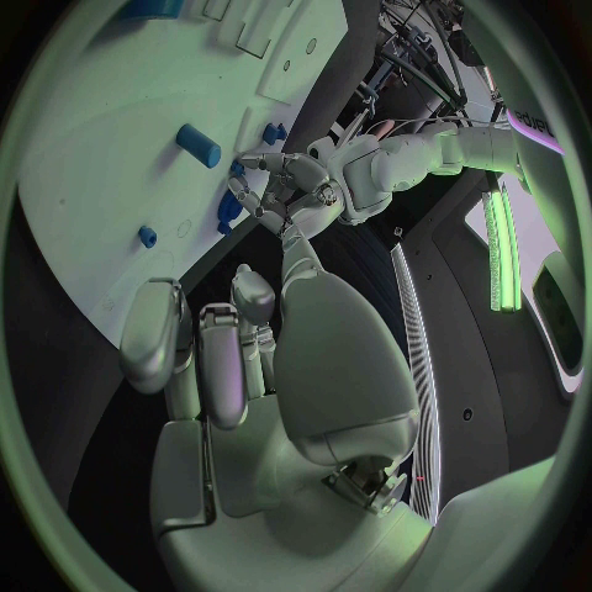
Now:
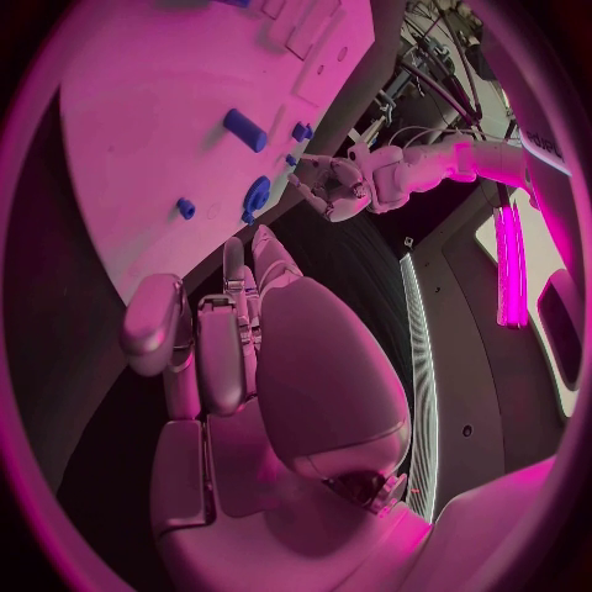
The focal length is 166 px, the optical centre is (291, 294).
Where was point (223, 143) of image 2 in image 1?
[178, 162]
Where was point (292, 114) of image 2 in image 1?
[261, 116]
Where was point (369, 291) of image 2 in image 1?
[361, 285]
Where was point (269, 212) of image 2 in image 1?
[246, 221]
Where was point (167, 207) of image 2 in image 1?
[128, 239]
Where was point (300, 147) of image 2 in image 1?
[273, 149]
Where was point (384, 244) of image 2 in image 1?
[373, 237]
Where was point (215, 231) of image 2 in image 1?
[189, 249]
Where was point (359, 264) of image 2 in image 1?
[349, 259]
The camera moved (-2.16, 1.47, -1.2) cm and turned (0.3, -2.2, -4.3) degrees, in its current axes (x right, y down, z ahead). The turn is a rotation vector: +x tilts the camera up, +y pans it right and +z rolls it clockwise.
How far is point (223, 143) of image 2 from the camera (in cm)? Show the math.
Match in image 1: (178, 162)
Lens distortion: too large to triangulate
Depth by eye ≈ 12.5 cm
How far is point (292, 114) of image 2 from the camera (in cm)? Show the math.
Match in image 1: (261, 116)
Lens distortion: too large to triangulate
Depth by eye ≈ 18.1 cm
